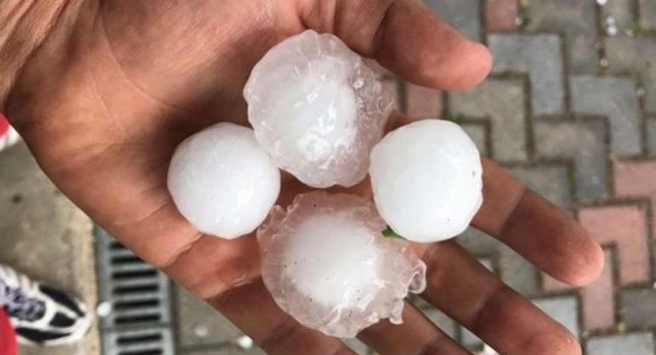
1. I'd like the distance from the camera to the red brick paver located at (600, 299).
237 cm
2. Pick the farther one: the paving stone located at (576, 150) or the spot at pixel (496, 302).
The paving stone located at (576, 150)
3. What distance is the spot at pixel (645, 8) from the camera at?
246 cm
